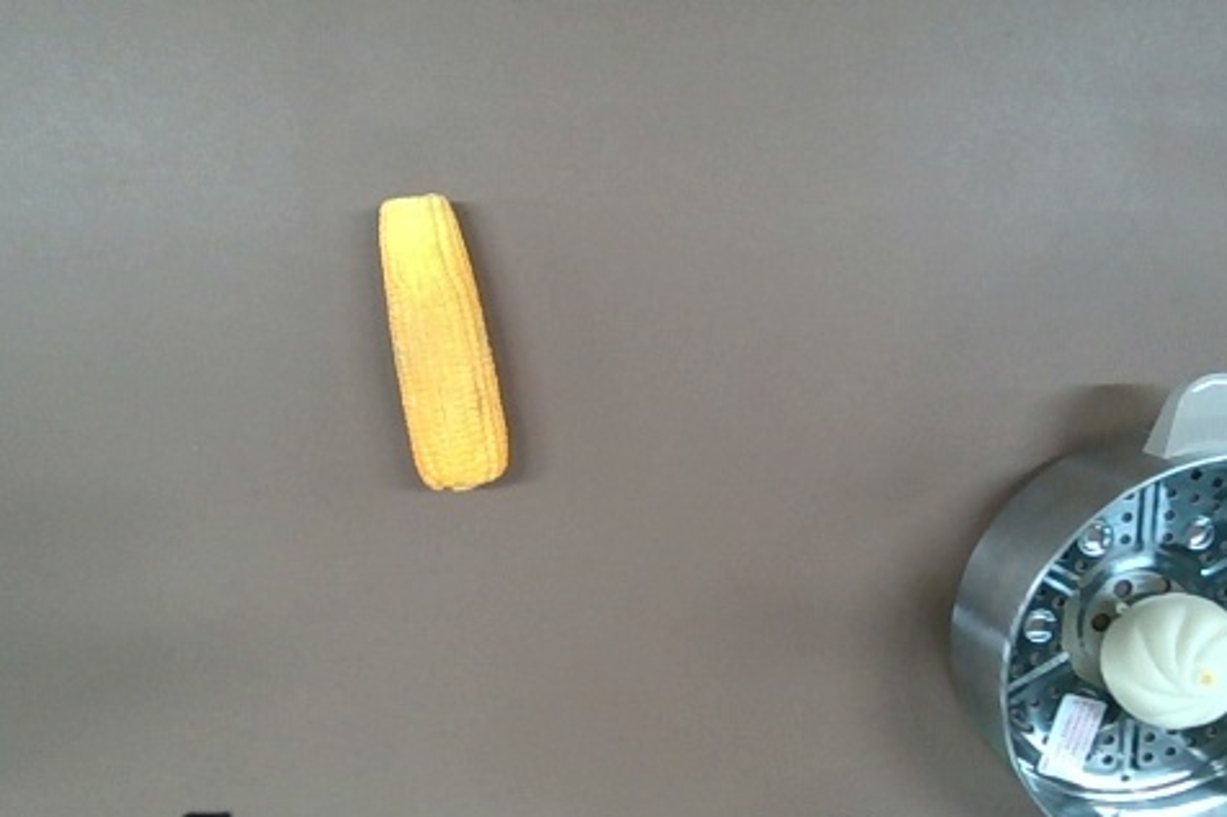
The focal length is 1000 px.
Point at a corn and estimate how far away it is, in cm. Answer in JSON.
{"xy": [439, 341], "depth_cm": 50.6}
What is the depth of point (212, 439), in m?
0.560
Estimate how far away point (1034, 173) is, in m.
0.537
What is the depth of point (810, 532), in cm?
58.0
